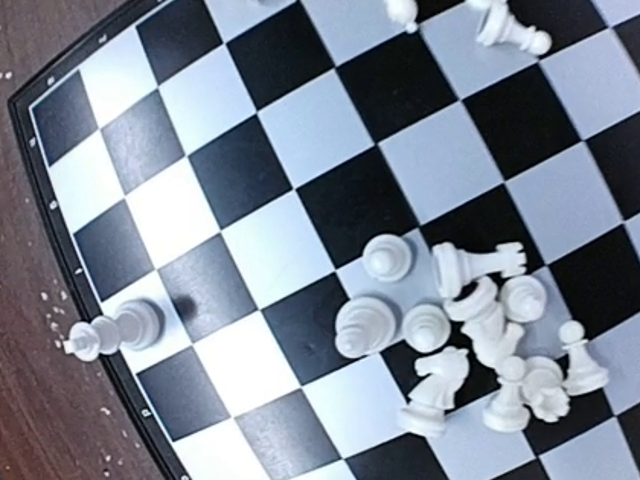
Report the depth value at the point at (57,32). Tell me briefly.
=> From the viewpoint of this photo, the point at (57,32) is 0.224 metres away.
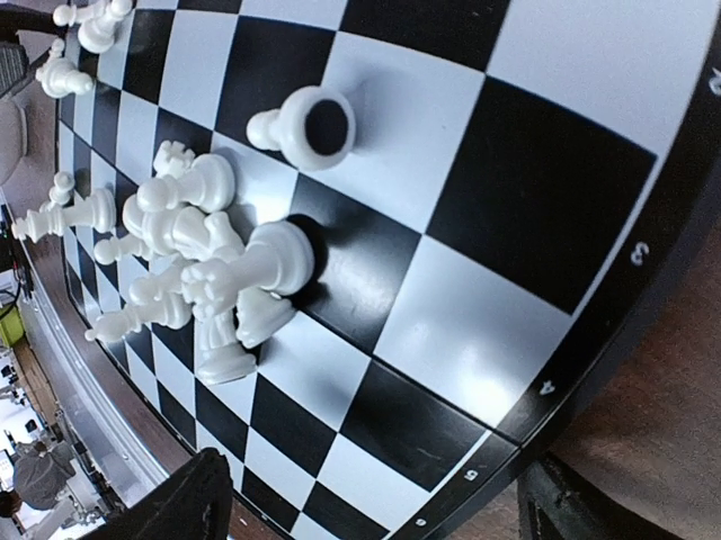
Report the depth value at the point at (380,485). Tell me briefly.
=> From the viewpoint of this photo, the point at (380,485) is 0.102 metres away.
